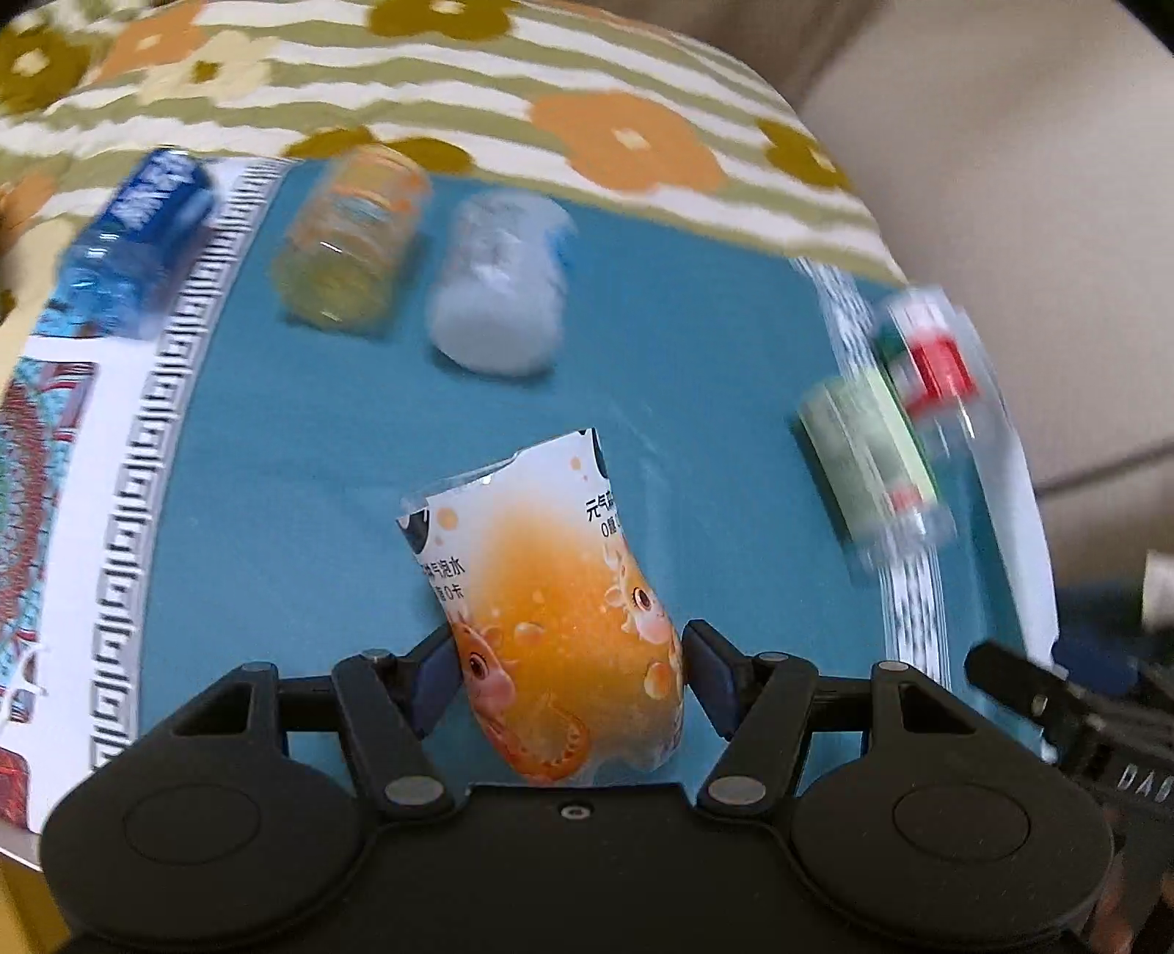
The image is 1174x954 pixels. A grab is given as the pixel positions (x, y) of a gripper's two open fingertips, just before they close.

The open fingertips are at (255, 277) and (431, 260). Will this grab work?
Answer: Yes

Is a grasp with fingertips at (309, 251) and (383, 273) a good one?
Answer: No

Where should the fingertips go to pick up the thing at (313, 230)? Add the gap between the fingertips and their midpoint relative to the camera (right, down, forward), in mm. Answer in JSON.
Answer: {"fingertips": [[275, 247], [428, 269]], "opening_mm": 79, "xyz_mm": [-108, -120, 223]}

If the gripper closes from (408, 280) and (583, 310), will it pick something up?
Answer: Yes

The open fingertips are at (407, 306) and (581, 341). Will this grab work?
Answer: Yes

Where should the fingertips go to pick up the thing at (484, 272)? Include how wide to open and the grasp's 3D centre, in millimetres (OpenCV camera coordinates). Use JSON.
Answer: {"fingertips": [[422, 267], [576, 300]], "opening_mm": 76, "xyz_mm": [-36, -107, 241]}

